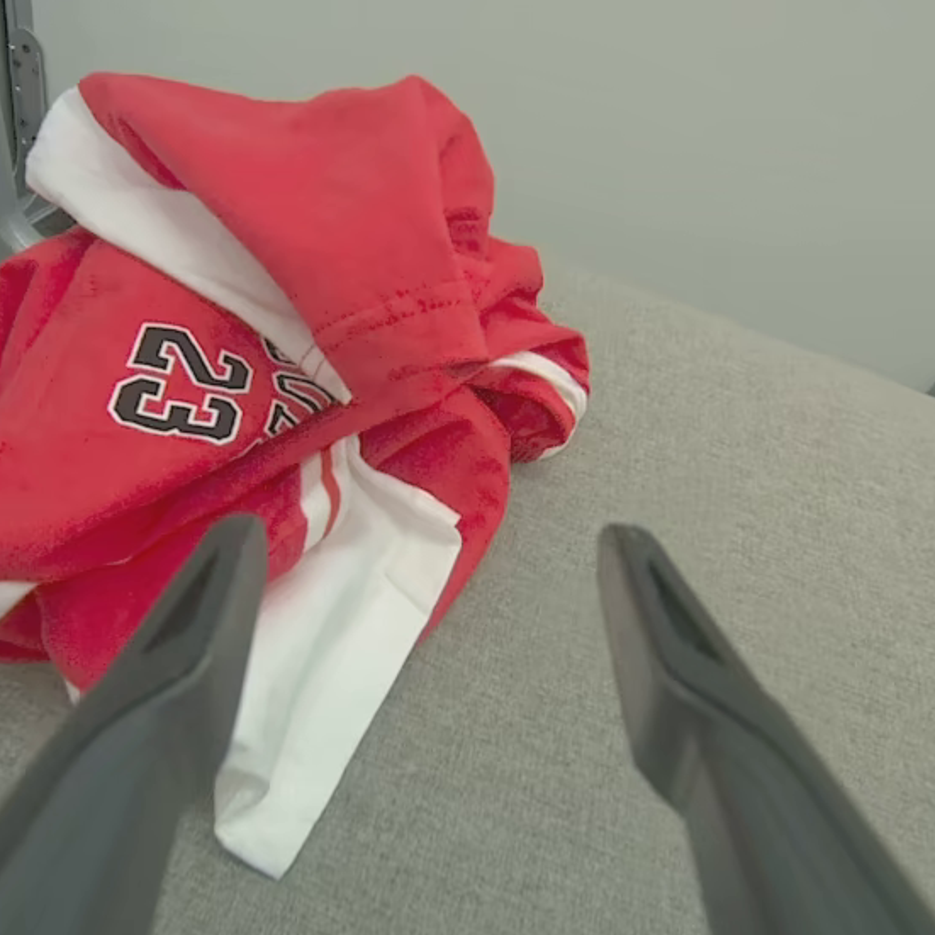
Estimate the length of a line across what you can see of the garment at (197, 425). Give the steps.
Physical size ≈ 18.5 cm
Edges: (44, 661), (423, 80)
Size in the image = √((423 - 44)² + (661 - 80)²) = 694 px
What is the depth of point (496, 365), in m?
0.277
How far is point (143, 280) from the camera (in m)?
0.234
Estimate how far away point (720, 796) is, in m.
0.072
